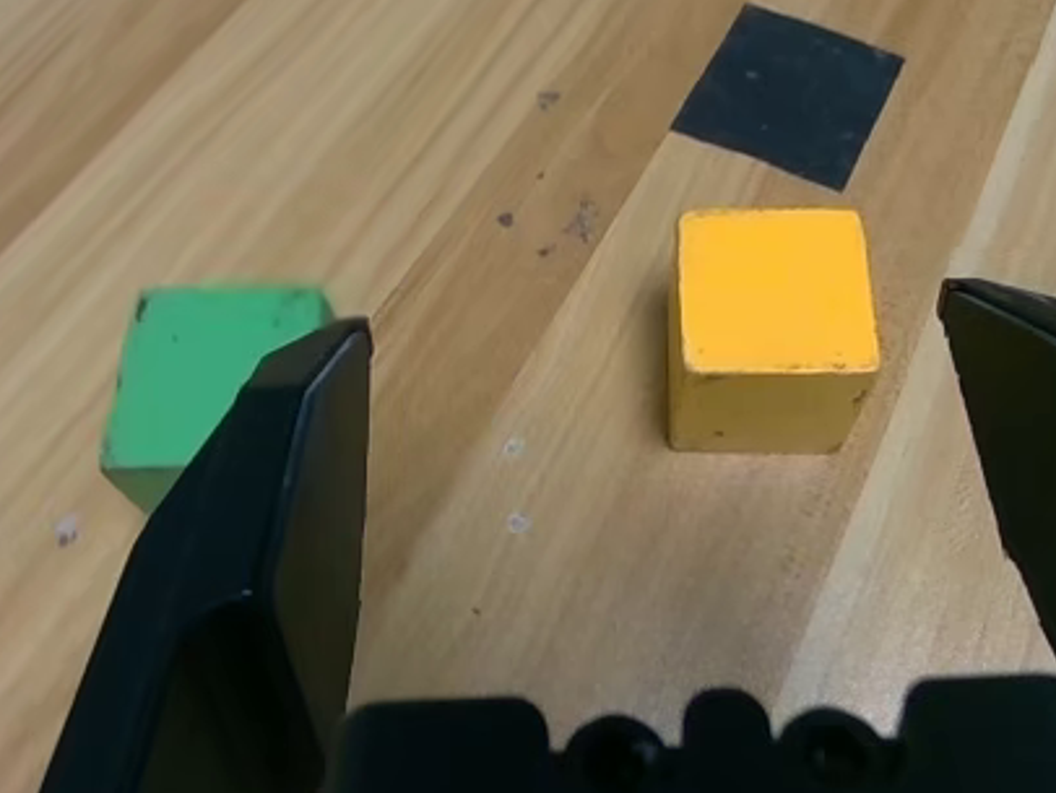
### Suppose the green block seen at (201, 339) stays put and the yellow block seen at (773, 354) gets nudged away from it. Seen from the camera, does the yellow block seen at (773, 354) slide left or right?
right

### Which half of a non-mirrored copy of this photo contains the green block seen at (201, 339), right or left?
left

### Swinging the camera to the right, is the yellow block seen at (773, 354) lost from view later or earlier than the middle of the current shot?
later

